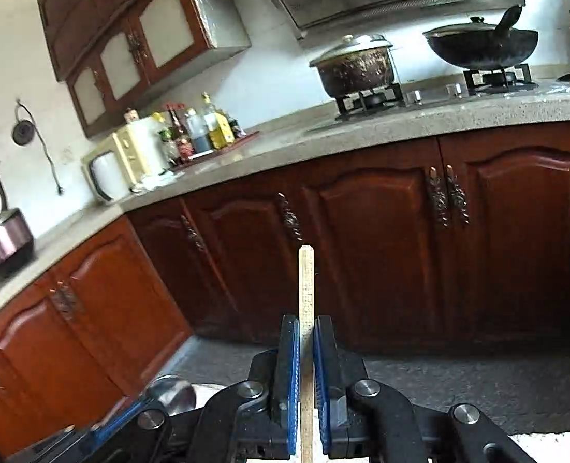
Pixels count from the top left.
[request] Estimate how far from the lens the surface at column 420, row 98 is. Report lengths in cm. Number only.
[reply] 69.2
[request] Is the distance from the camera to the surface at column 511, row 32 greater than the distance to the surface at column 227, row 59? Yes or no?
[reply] no
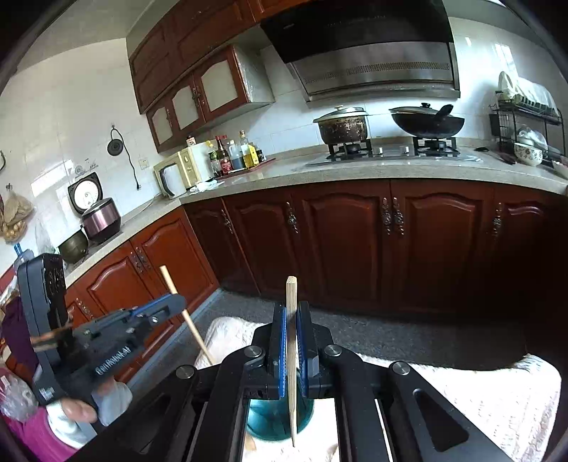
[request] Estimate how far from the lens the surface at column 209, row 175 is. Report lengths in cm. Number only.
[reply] 137.3
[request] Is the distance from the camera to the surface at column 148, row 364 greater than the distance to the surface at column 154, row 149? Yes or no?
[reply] no
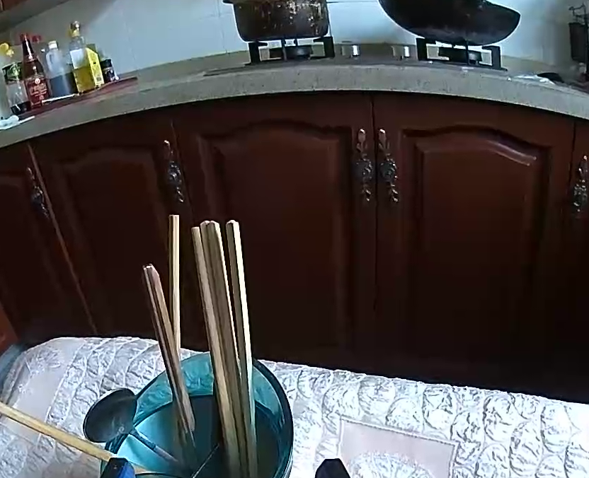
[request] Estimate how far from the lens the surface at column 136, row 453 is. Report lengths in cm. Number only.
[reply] 24.0
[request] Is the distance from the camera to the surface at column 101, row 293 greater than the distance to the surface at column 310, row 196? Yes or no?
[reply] yes
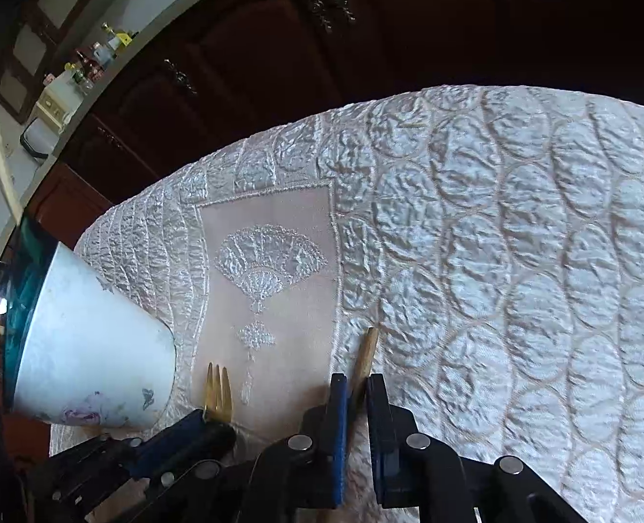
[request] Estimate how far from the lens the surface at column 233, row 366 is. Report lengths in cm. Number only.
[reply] 15.6
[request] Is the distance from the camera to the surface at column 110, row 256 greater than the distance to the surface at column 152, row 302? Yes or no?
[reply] yes
